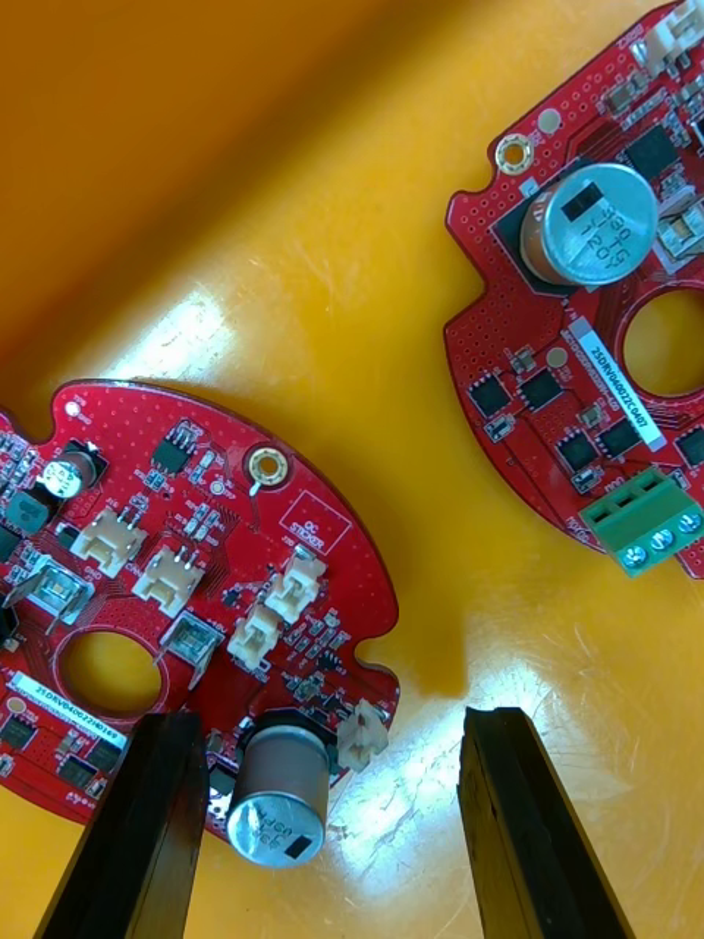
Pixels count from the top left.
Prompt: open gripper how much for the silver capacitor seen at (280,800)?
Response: 1.5 centimetres

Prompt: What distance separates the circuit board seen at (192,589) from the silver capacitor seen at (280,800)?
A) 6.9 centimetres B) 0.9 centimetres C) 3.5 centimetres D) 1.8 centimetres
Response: C

